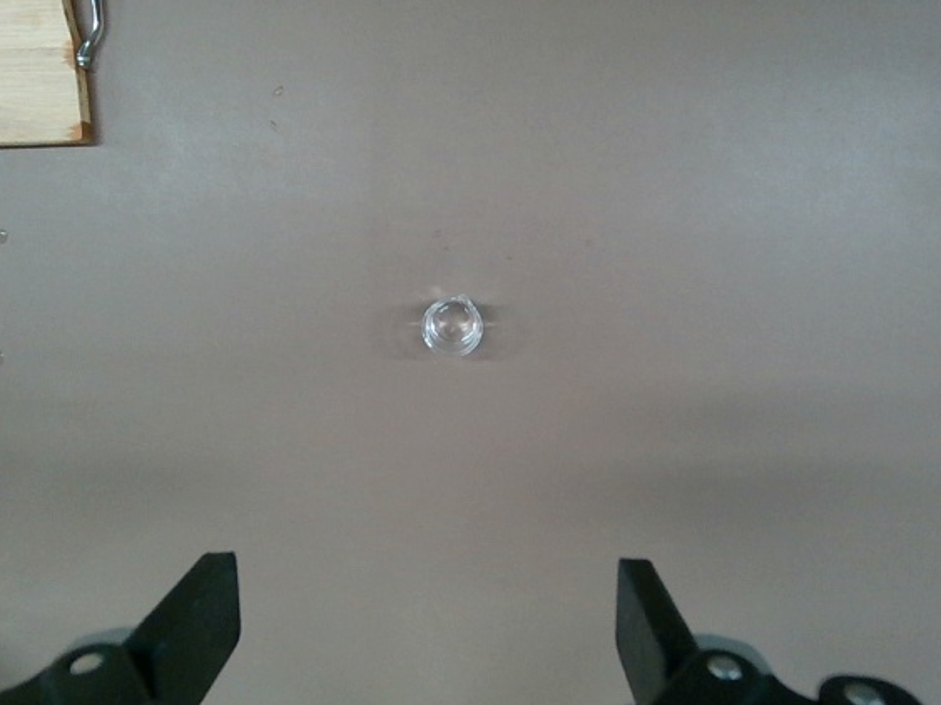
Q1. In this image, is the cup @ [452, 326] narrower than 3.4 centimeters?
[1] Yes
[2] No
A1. [2] No

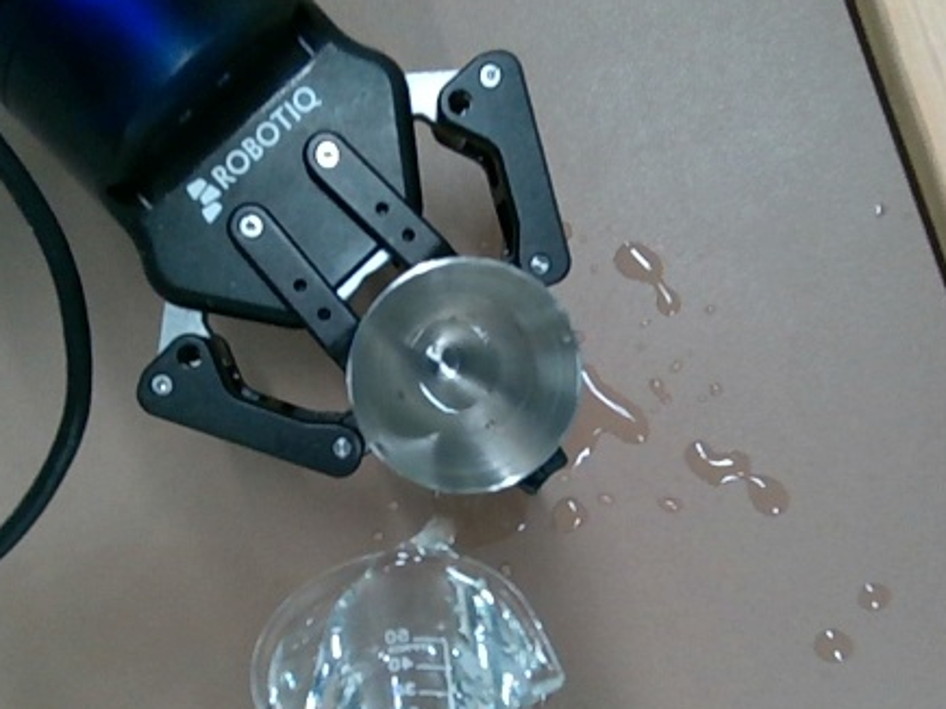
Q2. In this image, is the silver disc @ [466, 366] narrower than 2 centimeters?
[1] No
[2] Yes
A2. [1] No

